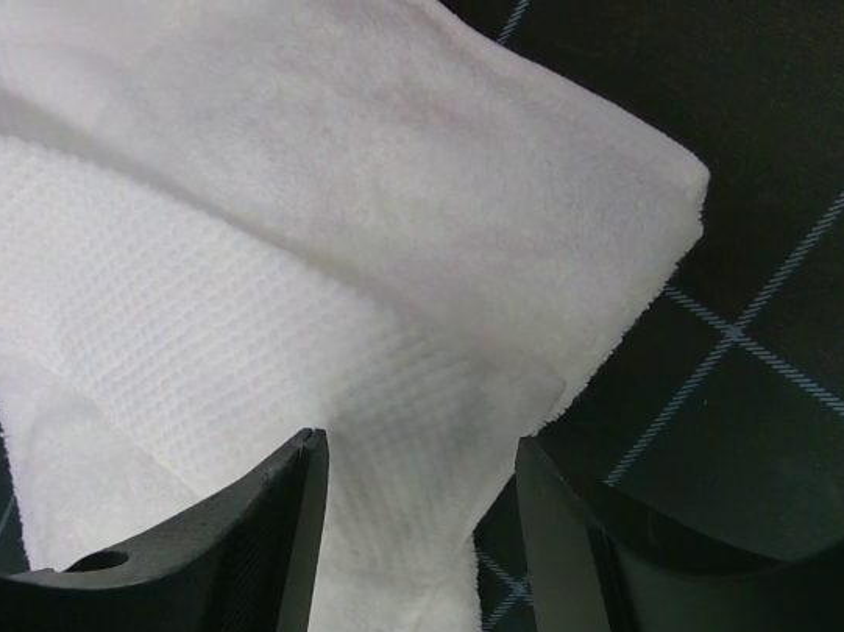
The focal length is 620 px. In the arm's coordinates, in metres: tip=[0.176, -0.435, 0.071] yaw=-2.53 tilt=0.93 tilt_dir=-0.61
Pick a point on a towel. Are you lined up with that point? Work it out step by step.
Towel: at (234, 225)
Spot straight below the gripper: (442, 446)
Error right in the image ≈ -0.059 m
Error up in the image ≈ 0.061 m
Image right, in the arm's axes = (cos(yaw), sin(yaw)) = (cos(-2.53), sin(-2.53)) = (-0.819, -0.574)
Image up, in the arm's axes = (-sin(yaw), cos(yaw)) = (0.574, -0.819)
Move = error right · image right + error up · image up = -0.059 · (-0.819, -0.574) + 0.061 · (0.574, -0.819) = (0.083, -0.016) m
Target = tip + move = (0.176, -0.435) + (0.083, -0.016) = (0.259, -0.451) m
Length of the move = √(0.083² + (-0.016)²) = 0.085 m
Lined up (within 0.02 m)? 0.085 ≥ 0.02, so no
